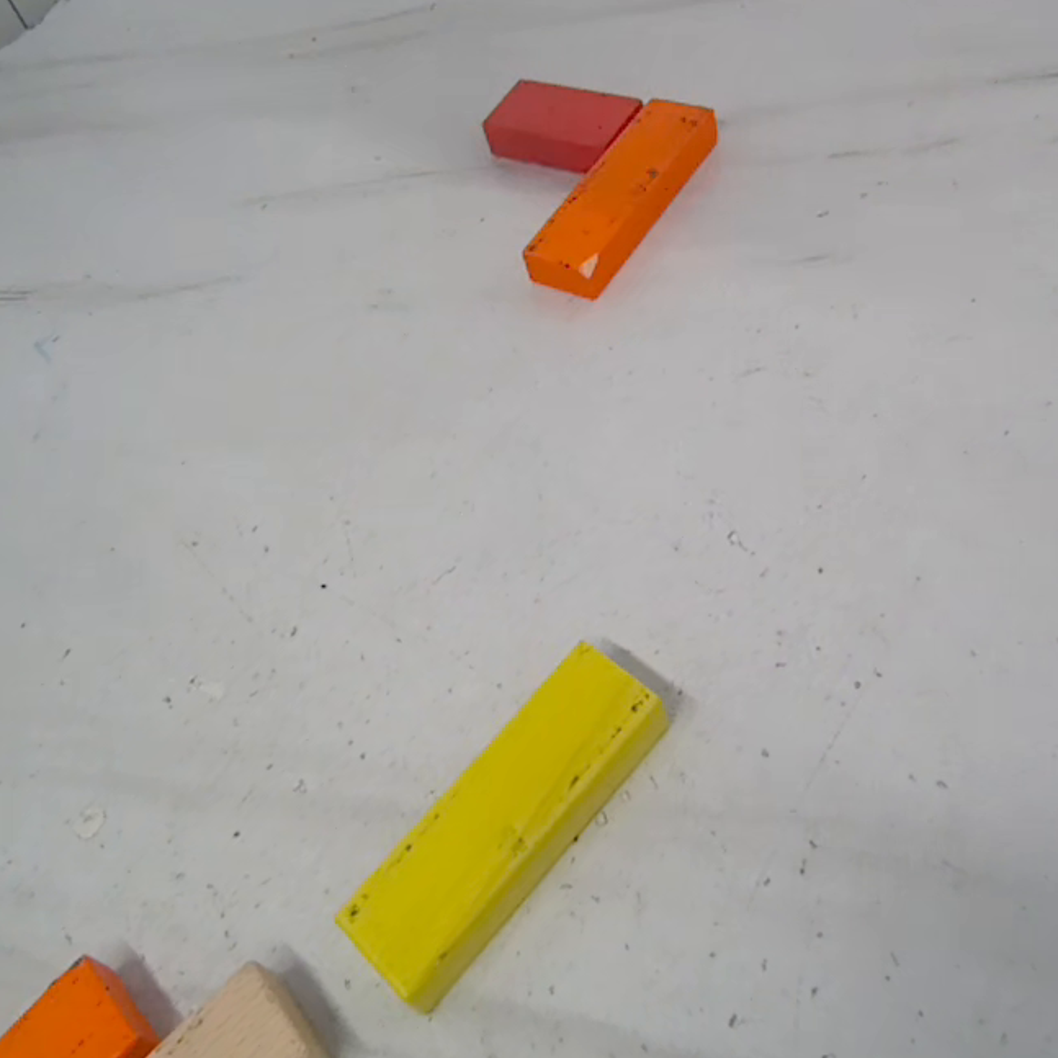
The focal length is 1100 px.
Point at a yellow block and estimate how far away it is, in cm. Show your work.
Location: (488, 841)
Edge pixels: (455, 783), (551, 864)
Apparent span = √((551 − 455)² + (864 − 783)²) = 126 px
True span ≈ 3.1 cm
Depth = focal length × true span / apparent span = 1100 × 3.1 / 126 = 27.1 cm
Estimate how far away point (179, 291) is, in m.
0.450
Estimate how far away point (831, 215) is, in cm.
38.5
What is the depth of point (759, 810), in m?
0.269
